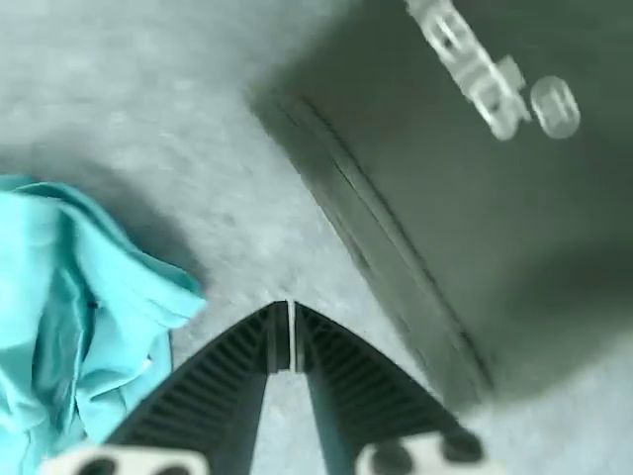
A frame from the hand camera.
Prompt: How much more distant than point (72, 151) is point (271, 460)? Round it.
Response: 4 centimeters

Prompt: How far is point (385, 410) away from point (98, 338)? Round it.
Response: 14 centimeters

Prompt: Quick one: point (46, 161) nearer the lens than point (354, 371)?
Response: no

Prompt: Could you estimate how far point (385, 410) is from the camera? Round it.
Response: 9 centimeters

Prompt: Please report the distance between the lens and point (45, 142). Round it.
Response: 18 centimeters

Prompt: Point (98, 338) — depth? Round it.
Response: 18 centimeters

